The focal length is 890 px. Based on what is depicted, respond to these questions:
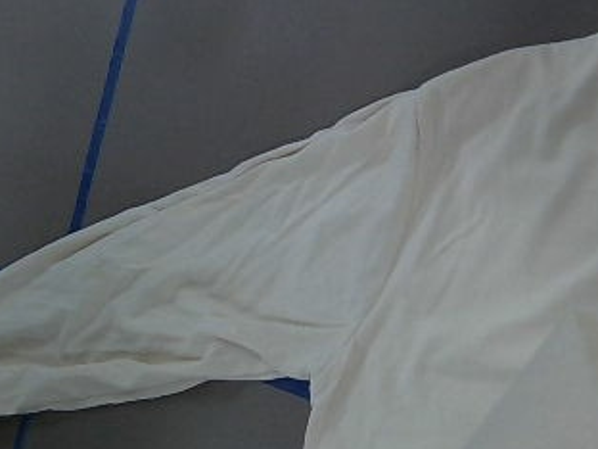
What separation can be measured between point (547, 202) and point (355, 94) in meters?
0.122

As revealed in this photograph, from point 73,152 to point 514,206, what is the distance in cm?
30.4

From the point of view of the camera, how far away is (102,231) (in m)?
0.546

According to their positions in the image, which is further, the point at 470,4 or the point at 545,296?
the point at 470,4

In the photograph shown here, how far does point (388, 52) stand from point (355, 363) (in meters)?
0.159

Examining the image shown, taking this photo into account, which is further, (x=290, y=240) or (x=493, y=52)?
(x=290, y=240)

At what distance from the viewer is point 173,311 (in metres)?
0.507

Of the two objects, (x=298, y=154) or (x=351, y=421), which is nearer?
(x=351, y=421)

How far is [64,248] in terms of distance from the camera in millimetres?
561

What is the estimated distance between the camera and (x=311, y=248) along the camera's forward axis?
1.519ft

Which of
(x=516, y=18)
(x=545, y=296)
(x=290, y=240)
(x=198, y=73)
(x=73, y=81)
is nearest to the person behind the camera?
(x=545, y=296)

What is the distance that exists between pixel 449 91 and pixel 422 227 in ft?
0.219

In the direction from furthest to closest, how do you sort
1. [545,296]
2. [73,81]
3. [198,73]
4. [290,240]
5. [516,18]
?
[73,81]
[198,73]
[290,240]
[516,18]
[545,296]

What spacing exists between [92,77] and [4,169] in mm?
98

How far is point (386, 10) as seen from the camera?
1.511ft

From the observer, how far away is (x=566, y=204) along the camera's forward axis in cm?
39.0

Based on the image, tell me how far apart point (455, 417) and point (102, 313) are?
23.5 cm

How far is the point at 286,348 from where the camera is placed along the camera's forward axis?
460 mm

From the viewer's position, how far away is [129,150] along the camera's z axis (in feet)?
1.812

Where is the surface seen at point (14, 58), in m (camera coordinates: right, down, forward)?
(-0.199, -0.116, 0.629)

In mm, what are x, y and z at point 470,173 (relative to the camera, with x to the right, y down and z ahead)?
(81, -24, 418)

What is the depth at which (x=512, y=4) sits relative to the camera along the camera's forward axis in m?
0.420

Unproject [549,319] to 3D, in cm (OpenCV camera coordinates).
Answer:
(10.9, 4.1, 38.3)
